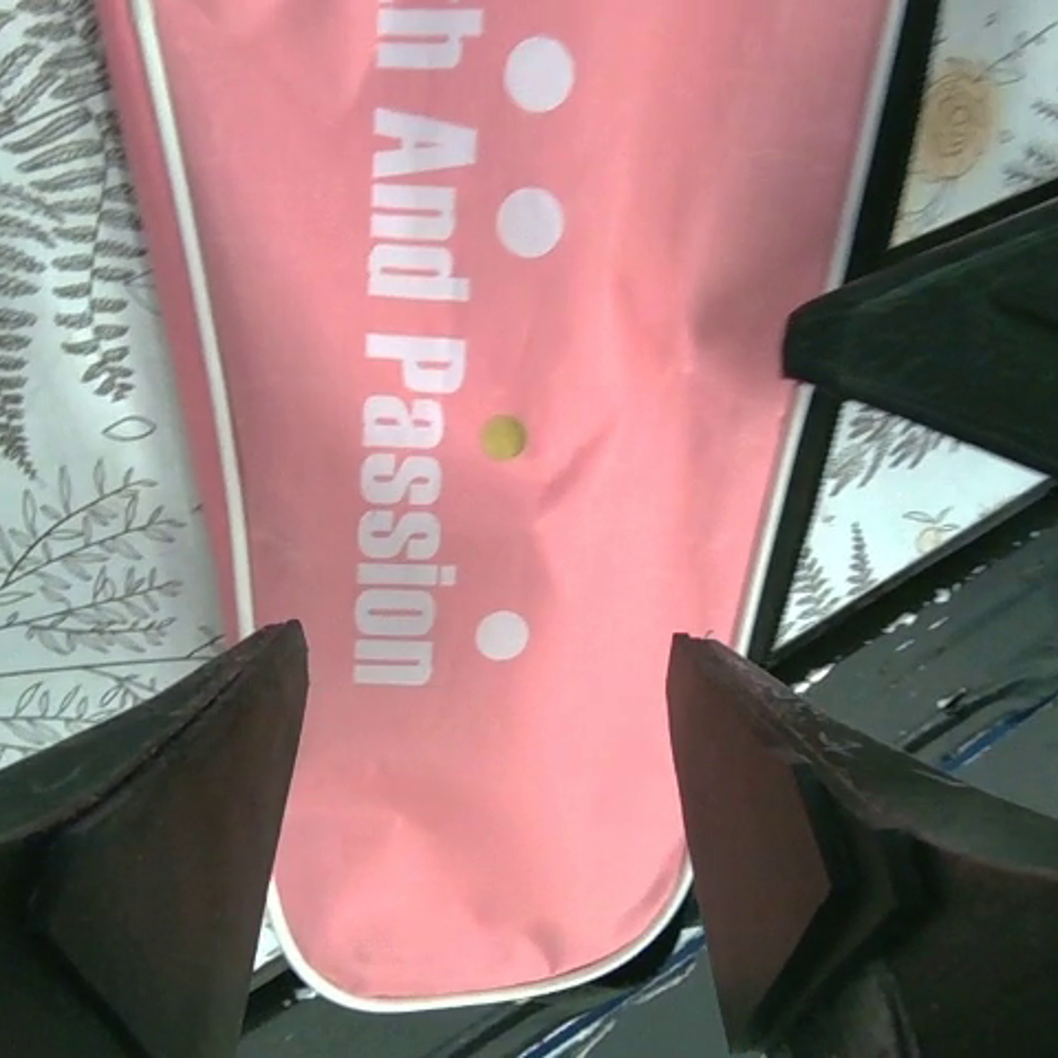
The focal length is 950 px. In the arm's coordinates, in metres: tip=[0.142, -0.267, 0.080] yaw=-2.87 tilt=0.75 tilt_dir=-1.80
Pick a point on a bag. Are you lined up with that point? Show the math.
Bag: at (497, 203)
Spot straight below the gripper: (396, 586)
Error right in the image ≈ 0.018 m
Error up in the image ≈ 0.073 m
Image right, in the arm's axes = (cos(yaw), sin(yaw)) = (cos(-2.87), sin(-2.87)) = (-0.963, -0.268)
Image up, in the arm's axes = (-sin(yaw), cos(yaw)) = (0.268, -0.963)
Move = error right * image right + error up * image up = 0.018 * (-0.963, -0.268) + 0.073 * (0.268, -0.963) = (0.002, -0.075) m
Target = tip + move = (0.142, -0.267) + (0.002, -0.075) = (0.144, -0.342) m
Distance to move = sqrt(0.002^2 + (-0.075)^2) = 0.075 m
Lined up (within 0.02 m)? 0.075 >= 0.02, so no
